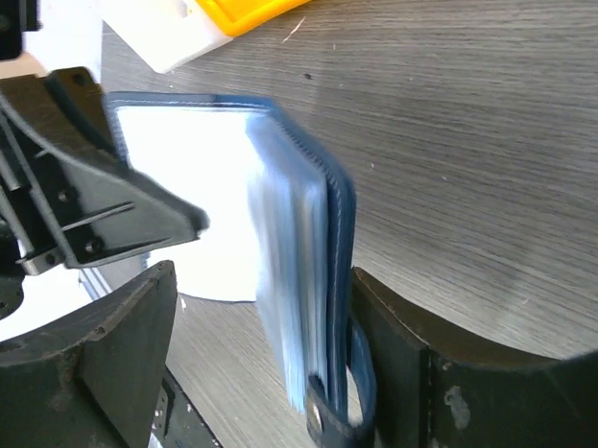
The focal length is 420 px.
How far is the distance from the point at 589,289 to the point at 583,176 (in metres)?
0.044

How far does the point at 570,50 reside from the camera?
0.167 metres

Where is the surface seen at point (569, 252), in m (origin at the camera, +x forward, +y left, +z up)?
(0.173, -0.107, -0.011)

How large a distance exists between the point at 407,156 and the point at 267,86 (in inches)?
5.20

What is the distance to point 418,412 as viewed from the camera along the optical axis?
7.2cm

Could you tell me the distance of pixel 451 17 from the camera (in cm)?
20.0

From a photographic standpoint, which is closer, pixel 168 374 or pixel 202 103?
pixel 202 103

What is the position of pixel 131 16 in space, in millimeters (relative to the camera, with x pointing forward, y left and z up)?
(342, 144, 177)

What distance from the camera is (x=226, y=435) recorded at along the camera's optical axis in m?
0.389

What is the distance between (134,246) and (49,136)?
64mm

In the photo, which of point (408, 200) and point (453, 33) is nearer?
point (453, 33)

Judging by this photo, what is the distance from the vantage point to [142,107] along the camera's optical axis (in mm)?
166

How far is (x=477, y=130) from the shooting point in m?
0.196

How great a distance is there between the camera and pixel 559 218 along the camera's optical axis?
0.574ft

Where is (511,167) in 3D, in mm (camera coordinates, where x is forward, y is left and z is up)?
(187, -91, 25)

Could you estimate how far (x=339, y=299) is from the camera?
11.5 centimetres

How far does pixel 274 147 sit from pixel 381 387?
0.073 m

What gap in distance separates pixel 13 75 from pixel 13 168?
57 millimetres

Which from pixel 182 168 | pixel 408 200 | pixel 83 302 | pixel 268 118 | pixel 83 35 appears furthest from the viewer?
pixel 83 302

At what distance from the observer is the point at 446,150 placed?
20.7cm

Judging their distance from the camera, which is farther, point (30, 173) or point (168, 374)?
point (168, 374)

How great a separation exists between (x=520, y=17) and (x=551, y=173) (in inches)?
2.61

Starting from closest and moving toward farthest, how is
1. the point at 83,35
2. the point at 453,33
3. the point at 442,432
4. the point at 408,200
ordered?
the point at 442,432 < the point at 453,33 < the point at 408,200 < the point at 83,35
